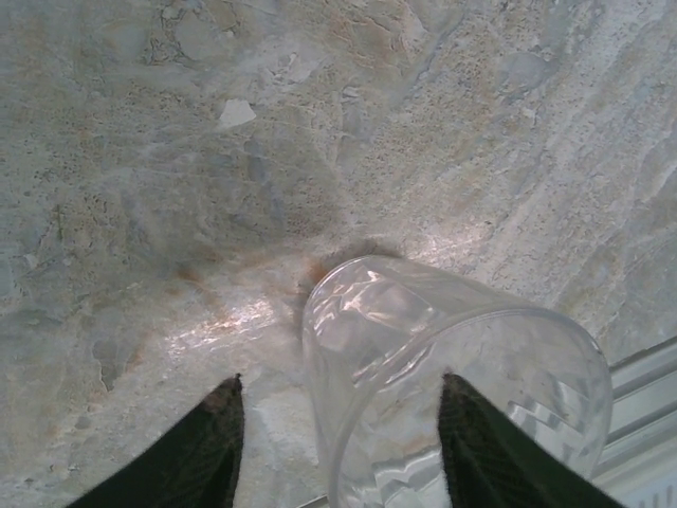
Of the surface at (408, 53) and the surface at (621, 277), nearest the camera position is the surface at (408, 53).
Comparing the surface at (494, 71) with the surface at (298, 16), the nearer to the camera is the surface at (298, 16).
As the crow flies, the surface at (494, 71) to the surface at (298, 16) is 74 millimeters.
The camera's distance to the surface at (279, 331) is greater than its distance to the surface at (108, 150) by 32 millimeters.
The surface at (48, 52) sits 114 millimeters from the camera.
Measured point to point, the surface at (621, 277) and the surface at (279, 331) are 166 millimeters apart.
